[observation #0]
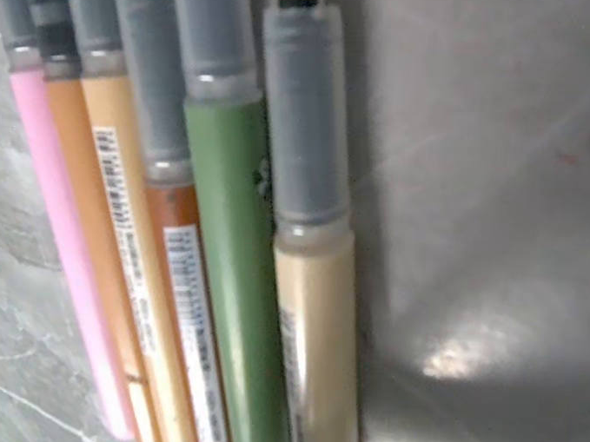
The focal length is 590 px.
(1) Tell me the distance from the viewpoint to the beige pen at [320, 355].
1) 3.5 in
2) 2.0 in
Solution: 1)
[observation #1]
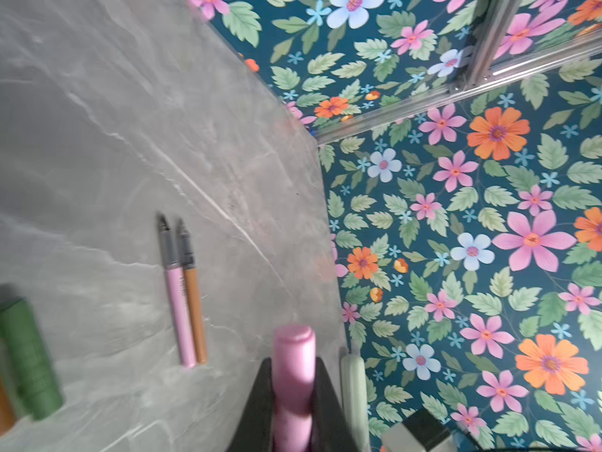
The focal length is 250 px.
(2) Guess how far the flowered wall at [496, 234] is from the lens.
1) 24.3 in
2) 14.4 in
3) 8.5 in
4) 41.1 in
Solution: 1)
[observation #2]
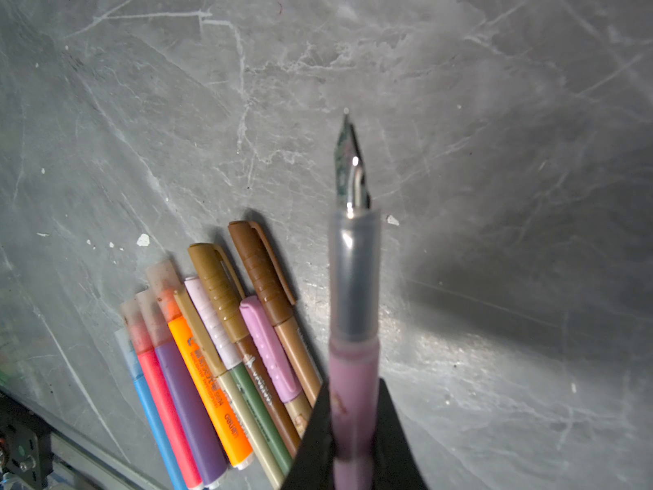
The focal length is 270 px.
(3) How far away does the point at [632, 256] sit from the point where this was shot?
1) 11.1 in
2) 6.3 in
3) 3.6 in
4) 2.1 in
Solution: 3)
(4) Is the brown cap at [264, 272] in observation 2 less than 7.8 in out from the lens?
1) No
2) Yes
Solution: 2)
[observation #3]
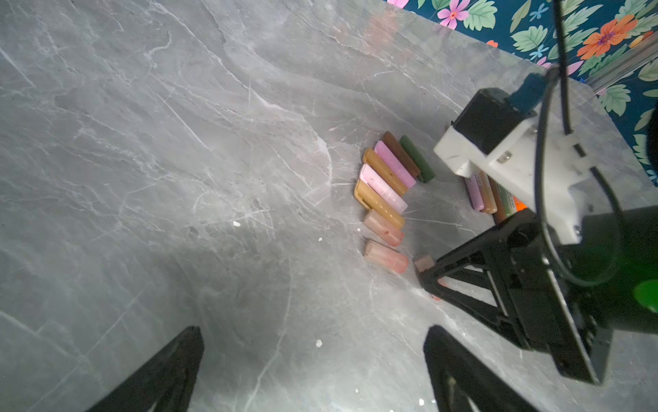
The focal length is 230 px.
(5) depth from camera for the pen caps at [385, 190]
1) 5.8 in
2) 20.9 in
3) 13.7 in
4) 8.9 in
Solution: 4)
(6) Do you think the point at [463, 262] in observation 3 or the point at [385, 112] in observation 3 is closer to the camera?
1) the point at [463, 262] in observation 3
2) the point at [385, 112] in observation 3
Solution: 1)
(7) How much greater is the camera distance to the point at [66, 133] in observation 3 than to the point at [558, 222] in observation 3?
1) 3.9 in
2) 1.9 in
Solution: 2)
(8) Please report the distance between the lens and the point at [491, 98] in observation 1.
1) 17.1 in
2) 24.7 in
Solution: 2)
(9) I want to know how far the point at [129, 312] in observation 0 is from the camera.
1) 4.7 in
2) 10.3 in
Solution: 1)
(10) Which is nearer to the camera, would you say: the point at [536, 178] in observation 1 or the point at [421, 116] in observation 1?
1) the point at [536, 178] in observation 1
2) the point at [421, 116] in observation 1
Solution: 1)
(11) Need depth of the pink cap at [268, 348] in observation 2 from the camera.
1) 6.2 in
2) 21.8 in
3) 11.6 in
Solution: 1)
